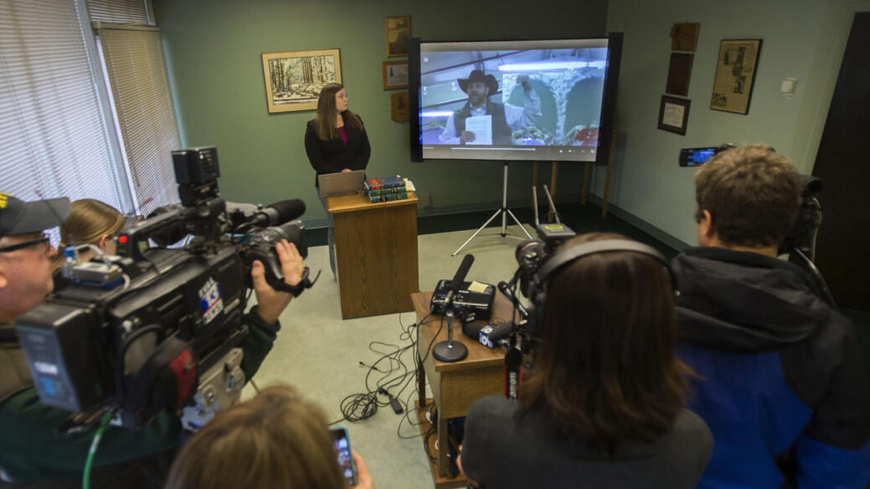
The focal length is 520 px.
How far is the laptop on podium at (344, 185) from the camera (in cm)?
367.8
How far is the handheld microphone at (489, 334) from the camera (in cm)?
210.4
